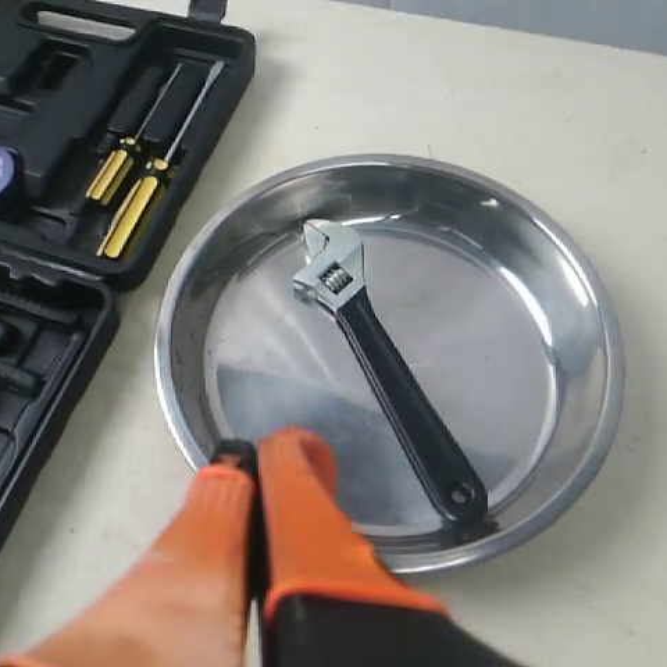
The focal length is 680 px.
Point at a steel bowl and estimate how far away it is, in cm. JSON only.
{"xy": [492, 305], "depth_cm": 39.2}
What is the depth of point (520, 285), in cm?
39.1
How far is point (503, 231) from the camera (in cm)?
39.1
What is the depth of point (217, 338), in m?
0.398
